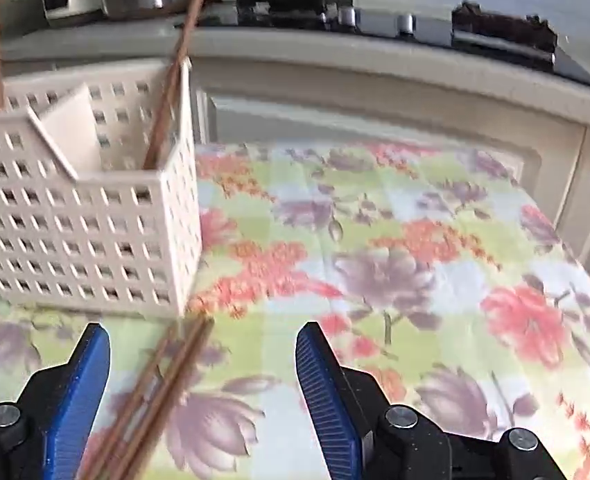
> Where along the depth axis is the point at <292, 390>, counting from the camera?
23.0 cm
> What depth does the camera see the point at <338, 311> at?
28.2 cm
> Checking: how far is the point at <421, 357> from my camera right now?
25.2 cm
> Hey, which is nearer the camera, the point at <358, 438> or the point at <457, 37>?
the point at <358, 438>
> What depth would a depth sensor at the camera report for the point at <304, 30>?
67.1 cm
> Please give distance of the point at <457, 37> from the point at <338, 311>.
65.6 cm
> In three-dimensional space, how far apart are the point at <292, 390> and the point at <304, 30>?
62.1 cm
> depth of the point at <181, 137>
23.3 cm
